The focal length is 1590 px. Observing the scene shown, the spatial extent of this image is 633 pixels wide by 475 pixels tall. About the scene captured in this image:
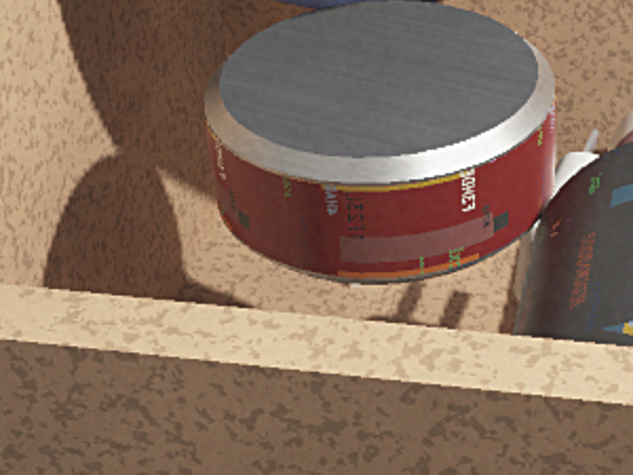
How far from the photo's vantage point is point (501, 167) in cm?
35.9

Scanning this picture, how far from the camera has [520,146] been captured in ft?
1.185

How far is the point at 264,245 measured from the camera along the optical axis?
0.375m

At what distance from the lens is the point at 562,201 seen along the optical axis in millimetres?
368

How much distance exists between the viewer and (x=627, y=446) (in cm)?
23.9

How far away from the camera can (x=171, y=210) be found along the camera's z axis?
1.712 ft

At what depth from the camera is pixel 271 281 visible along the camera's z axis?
53.8 centimetres

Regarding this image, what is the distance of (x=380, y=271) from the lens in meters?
0.365

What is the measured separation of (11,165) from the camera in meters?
0.400
